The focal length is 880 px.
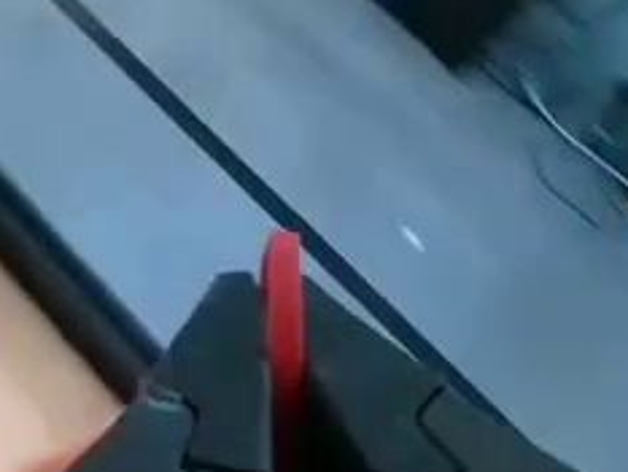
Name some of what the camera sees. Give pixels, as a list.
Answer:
- red-orange rubber band (281, 265)

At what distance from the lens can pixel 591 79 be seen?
10.382ft

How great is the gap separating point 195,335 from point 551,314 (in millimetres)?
2221

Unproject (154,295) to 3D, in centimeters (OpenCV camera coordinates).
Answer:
(-28.3, 10.5, 154.1)

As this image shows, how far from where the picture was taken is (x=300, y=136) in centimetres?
210.5

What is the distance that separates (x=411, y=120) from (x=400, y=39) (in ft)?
1.31

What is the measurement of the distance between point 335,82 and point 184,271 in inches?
36.09

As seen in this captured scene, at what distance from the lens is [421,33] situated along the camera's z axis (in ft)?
9.25

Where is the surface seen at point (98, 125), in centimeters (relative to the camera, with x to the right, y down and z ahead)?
(-43.3, -22.1, 171.7)

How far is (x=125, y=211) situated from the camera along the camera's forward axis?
1.62m

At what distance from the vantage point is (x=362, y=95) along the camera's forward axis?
238.8cm

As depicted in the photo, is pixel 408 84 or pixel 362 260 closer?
pixel 362 260

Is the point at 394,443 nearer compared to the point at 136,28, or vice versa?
the point at 394,443

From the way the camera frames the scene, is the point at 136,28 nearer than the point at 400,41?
Yes

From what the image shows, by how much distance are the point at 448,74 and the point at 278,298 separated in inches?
107.41

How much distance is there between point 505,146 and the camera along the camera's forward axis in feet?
8.69

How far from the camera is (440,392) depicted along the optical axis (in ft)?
0.26

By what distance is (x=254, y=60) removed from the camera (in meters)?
2.19
